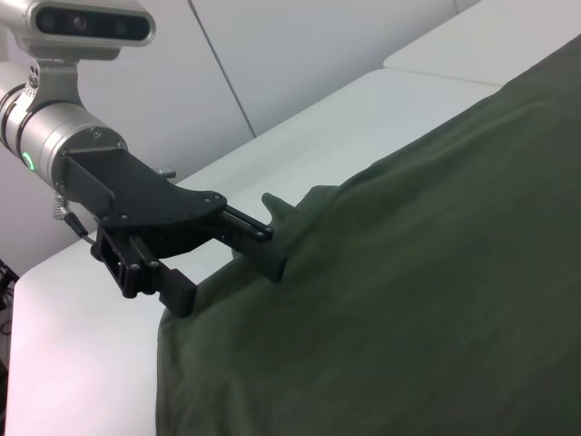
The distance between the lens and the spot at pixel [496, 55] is 683 millimetres.
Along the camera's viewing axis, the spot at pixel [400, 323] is 377 millimetres out.
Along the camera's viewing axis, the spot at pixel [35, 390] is 479 millimetres out.
